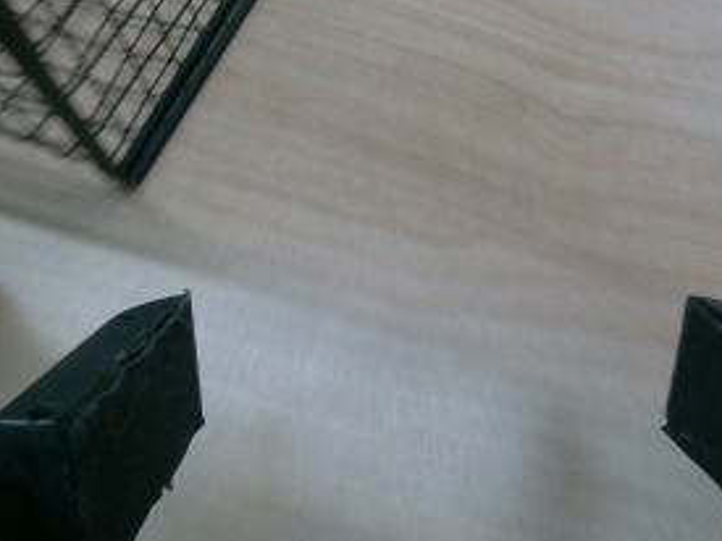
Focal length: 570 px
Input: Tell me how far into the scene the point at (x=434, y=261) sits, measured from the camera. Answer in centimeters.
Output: 14.1 cm
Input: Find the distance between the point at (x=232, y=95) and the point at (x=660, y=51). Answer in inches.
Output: 5.0 in
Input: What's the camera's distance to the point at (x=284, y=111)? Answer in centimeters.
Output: 16.3 cm
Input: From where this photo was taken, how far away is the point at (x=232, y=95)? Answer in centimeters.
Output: 16.6 cm
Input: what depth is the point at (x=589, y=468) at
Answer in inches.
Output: 4.7 in
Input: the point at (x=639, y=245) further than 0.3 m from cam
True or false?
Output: false
